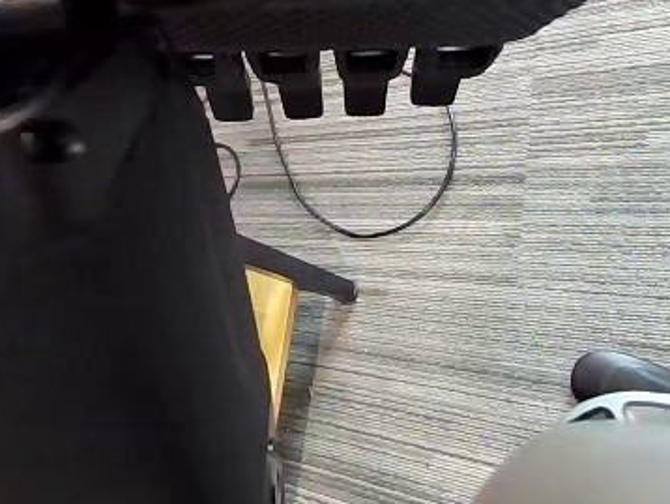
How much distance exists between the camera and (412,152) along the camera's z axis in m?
0.699

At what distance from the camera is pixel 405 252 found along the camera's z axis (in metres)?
0.676

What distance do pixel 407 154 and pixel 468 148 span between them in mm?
77

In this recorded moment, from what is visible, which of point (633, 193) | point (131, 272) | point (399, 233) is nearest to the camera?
point (131, 272)

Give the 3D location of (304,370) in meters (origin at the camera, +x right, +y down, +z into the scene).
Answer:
(-0.040, 0.142, 0.708)

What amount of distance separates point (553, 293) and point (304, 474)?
1.133 feet

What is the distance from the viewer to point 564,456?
0.144 meters

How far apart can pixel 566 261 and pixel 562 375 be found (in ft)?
0.364

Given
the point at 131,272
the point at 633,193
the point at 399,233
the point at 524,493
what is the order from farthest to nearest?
1. the point at 399,233
2. the point at 633,193
3. the point at 524,493
4. the point at 131,272

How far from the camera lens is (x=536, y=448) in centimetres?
15.4

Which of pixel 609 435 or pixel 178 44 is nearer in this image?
pixel 178 44

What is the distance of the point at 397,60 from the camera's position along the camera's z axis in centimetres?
9.9

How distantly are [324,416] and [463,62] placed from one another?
2.065 ft

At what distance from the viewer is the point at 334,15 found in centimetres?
5.9

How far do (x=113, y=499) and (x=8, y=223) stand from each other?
2.8 centimetres

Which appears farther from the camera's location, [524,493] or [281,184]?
[281,184]

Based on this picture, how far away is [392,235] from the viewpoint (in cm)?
68.9

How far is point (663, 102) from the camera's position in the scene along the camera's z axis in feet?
1.892

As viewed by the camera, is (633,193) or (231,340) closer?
(231,340)

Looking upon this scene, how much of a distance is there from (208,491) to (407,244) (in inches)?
24.59

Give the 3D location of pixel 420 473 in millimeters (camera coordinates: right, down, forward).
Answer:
(85, 225, 619)

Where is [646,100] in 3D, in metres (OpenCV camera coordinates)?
(0.318, -0.157, 0.585)

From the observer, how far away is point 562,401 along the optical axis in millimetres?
570
